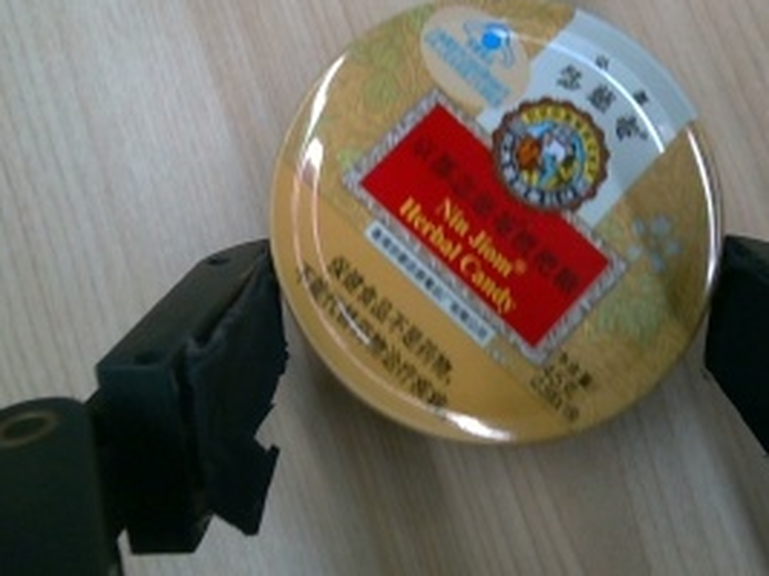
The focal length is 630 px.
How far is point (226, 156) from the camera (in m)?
0.119
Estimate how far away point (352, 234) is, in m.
0.093
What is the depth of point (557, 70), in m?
0.099
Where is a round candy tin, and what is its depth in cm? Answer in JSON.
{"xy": [493, 200], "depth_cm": 9.5}
